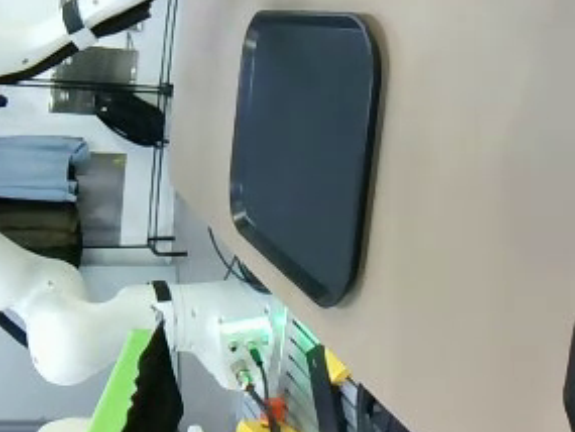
the point at 573,186-the point at 305,271 closer to camera = point at 573,186
the point at 245,275/the point at 430,237 closer to camera = point at 430,237
distance camera to the point at 164,194 (centimeters) = 467
the point at 9,154 range from camera (centimeters) = 412
the point at 461,330 observed depth (centimeters) = 49
